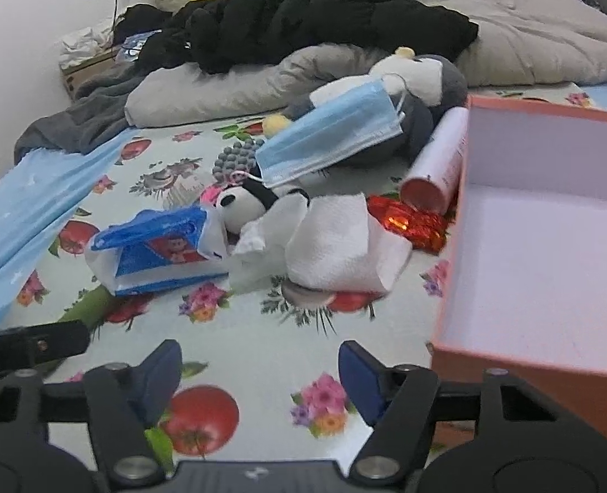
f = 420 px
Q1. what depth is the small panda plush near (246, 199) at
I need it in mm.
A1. 462 mm.

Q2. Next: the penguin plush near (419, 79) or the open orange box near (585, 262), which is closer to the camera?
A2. Pretty sure it's the open orange box.

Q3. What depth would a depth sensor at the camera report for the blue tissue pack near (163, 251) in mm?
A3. Estimated at 434 mm.

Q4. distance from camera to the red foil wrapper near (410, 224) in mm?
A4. Roughly 441 mm.

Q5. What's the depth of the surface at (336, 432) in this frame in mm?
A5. 292 mm or so.

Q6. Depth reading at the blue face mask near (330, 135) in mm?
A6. It's roughly 458 mm from the lens.

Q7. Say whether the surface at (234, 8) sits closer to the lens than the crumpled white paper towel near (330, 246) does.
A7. No.

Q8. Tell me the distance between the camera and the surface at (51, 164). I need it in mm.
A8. The camera is 805 mm from the surface at (51, 164).

